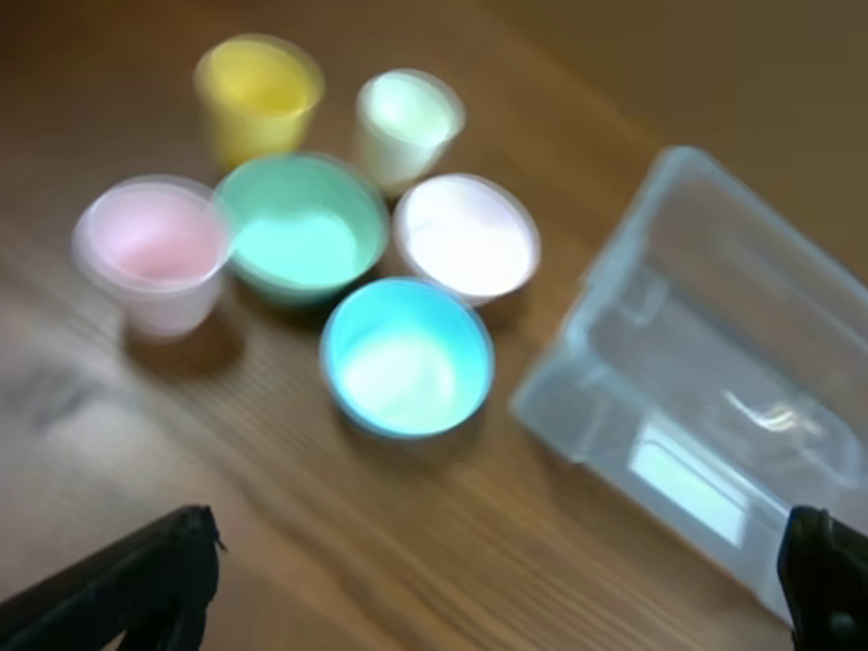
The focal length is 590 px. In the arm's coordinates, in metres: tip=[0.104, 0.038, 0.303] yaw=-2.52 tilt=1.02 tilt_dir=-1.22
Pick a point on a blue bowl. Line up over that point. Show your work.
Blue bowl: at (407, 353)
Going straight down, the gripper lands at: (283, 614)
Gap right in the image ~ 0.060 m
Gap up in the image ~ 0.186 m
Image right, in the arm's axes = (cos(yaw), sin(yaw)) = (cos(-2.52), sin(-2.52)) = (-0.813, -0.582)
Image up, in the arm's axes = (-sin(yaw), cos(yaw)) = (0.582, -0.813)
Move = gap right * image right + gap up * image up = 0.060 * (-0.813, -0.582) + 0.186 * (0.582, -0.813) = (0.059, -0.186) m
New position = tip + move = (0.104, 0.038) + (0.059, -0.186) = (0.163, -0.148) m
Length of the move = sqrt(0.059**2 + (-0.186)**2) = 0.195 m
Lined up already (within 0.02 m)? 0.195 >= 0.02, so no
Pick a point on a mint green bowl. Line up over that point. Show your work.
Mint green bowl: at (304, 208)
Going straight down, the gripper lands at: (283, 614)
Gap right in the image ~ -0.037 m, ignoring height (the point only appears right of the landing spot because of the viewpoint)
Gap up in the image ~ 0.300 m
Image right, in the arm's axes = (cos(yaw), sin(yaw)) = (cos(-2.52), sin(-2.52)) = (-0.813, -0.582)
Image up, in the arm's axes = (-sin(yaw), cos(yaw)) = (0.582, -0.813)
Move = gap right * image right + gap up * image up = -0.037 * (-0.813, -0.582) + 0.300 * (0.582, -0.813) = (0.205, -0.222) m
New position = tip + move = (0.104, 0.038) + (0.205, -0.222) = (0.309, -0.184) m
Length of the move = sqrt(0.205**2 + (-0.222)**2) = 0.302 m
Lined up already (within 0.02 m)? 0.302 >= 0.02, so no
